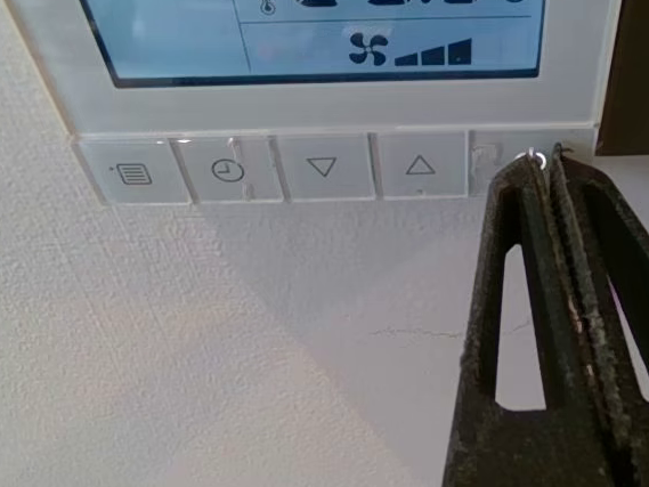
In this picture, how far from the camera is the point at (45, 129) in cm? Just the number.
15.1

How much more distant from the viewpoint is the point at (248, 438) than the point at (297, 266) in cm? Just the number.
6.0

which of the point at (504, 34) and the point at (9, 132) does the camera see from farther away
point at (9, 132)

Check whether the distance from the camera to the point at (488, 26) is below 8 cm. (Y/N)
N

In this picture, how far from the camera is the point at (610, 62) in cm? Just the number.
10.0

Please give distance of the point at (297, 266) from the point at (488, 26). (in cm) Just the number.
8.6

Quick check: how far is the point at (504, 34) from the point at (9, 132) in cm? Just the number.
10.0

